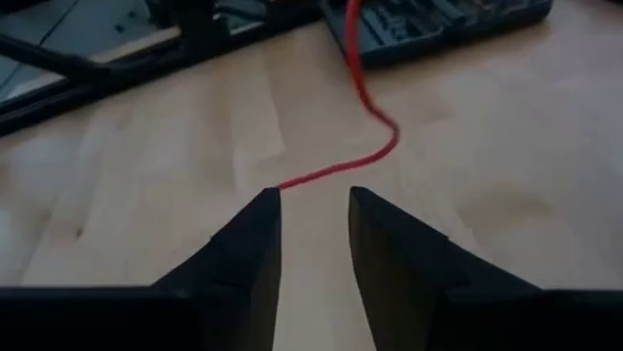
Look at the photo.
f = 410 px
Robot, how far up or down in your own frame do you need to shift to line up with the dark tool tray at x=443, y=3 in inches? up: 1.5 in
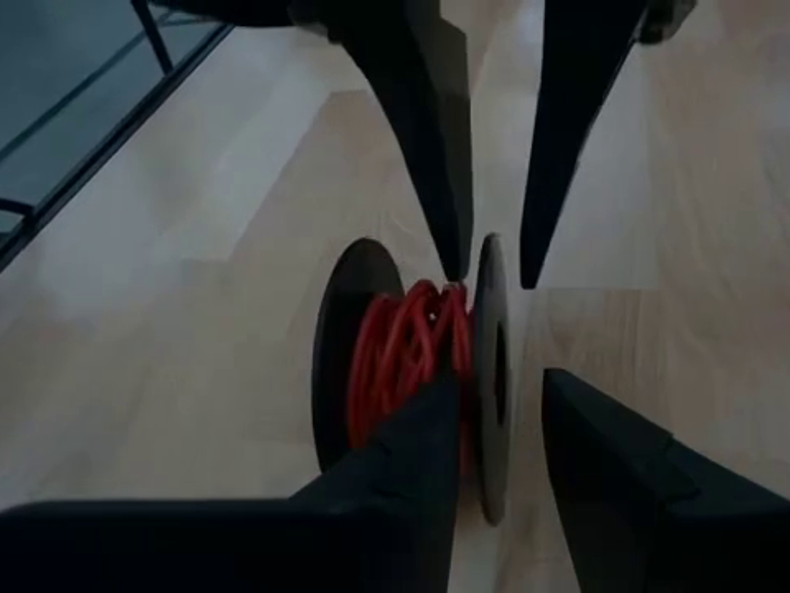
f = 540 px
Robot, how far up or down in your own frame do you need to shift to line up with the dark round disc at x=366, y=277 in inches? up: 0.6 in
